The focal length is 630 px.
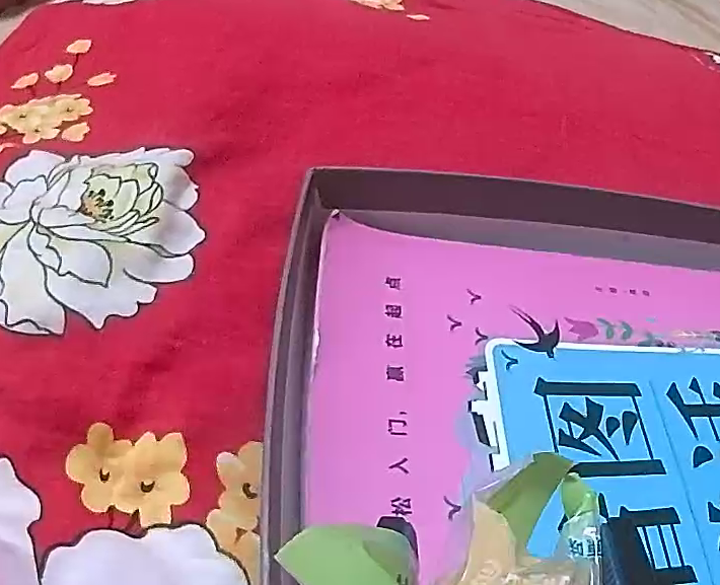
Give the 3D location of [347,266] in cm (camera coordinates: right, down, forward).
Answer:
(-0.5, -0.9, 21.9)

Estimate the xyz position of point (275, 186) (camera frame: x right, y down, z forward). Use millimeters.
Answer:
(-37, -45, 260)

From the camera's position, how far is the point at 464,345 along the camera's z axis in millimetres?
205

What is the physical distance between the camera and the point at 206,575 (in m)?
0.14

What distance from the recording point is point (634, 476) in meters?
0.17

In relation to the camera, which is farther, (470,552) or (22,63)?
(22,63)

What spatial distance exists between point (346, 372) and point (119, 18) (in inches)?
13.19

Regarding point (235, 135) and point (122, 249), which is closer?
point (122, 249)

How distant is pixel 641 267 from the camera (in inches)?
9.52

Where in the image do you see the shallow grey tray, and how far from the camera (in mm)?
(286, 391), 164 mm

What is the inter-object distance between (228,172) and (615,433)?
0.18 metres

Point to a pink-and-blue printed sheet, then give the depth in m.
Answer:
[627, 330], 0.216 m

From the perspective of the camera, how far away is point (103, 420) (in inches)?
6.73

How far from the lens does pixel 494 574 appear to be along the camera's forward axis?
0.10m

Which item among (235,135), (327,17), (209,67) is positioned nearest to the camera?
(235,135)

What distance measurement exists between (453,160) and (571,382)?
137mm

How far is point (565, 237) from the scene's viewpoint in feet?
0.79

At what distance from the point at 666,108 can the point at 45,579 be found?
1.405 feet

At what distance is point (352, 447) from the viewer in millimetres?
173
